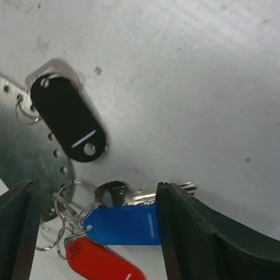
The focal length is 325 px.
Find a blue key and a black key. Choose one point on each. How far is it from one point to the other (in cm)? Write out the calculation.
Blue key: at (121, 224), depth: about 17.1 cm
Black key: at (68, 118), depth: about 16.3 cm
Offset across the image: about 6.2 cm
Depth offset = 17.1 - 16.3 = 0.8 cm
Distance = sqrt(offset across the image^2 + depth offset^2) = sqrt(6.2^2 + 0.8^2) = 6.3 cm
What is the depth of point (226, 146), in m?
0.147
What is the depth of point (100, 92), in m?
0.163
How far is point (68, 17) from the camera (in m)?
0.160
